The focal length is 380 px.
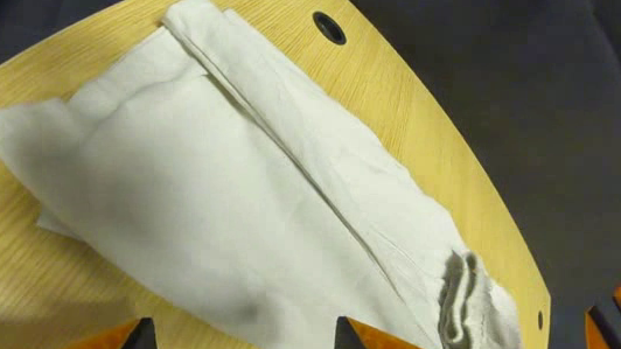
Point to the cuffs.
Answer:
(26, 137)

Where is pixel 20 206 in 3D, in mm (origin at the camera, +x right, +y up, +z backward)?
(-139, -18, -140)

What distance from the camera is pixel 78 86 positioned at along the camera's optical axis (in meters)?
0.179

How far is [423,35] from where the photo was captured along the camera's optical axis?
516 mm

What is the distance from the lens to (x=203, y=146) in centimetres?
21.7

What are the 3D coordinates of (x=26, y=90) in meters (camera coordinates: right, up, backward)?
(-0.154, 0.054, -0.157)

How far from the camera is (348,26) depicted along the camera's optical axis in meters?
0.473

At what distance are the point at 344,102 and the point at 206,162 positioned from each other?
0.211 meters

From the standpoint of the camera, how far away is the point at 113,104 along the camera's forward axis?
0.186m

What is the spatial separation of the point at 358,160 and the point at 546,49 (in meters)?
0.366

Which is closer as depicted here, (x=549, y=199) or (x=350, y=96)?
(x=350, y=96)

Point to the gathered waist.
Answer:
(463,306)

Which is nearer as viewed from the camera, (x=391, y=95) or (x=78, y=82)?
(x=78, y=82)

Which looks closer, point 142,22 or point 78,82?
point 78,82

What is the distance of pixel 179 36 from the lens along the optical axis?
0.768 feet

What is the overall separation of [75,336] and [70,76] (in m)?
0.164

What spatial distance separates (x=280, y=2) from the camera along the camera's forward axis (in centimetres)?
38.0

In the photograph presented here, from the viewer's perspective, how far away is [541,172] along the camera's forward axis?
0.601 meters

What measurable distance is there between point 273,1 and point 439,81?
31.8cm
